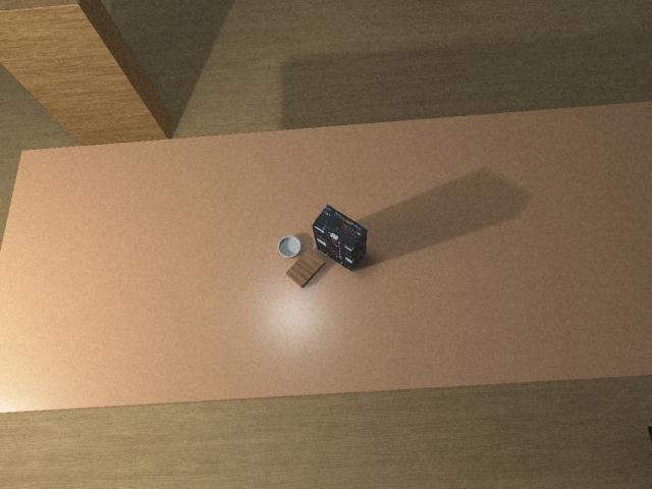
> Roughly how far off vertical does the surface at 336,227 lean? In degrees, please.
90
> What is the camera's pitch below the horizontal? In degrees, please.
69
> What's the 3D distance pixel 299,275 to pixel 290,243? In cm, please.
8.9
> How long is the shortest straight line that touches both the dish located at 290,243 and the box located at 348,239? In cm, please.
3.8
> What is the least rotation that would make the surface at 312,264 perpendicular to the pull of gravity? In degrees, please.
1
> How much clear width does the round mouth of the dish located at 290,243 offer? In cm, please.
5.0
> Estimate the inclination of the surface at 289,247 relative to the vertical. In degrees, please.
90
